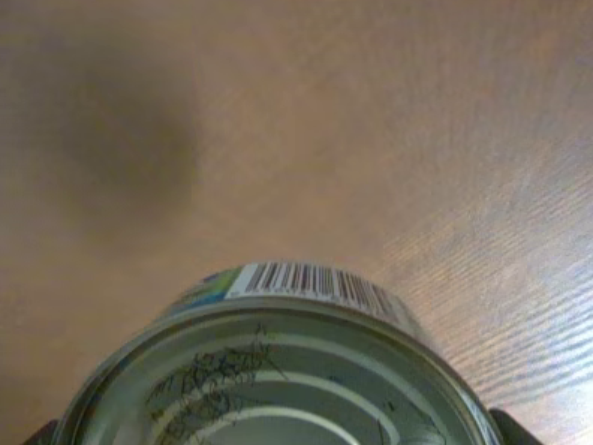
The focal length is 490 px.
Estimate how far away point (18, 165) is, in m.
0.24
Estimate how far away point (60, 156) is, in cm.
23.4
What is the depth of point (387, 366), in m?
0.08
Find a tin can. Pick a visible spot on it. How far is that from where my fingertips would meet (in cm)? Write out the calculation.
Where the fingertips would meet: pixel (282, 439), depth: about 9.5 cm
Tin can: pixel (276, 417), depth: about 7.8 cm
Forward = object depth - fingertip depth = 7.8 - 9.5 = -1.7 cm
Right of the fingertips: about -0.1 cm
Down from the fingertips: about -1.0 cm
Total distance = sqrt(forward^2 + right^2 + down^2) = sqrt((-1.7)^2 + (-0.1)^2 + (-1.0)^2) = 2.0 cm
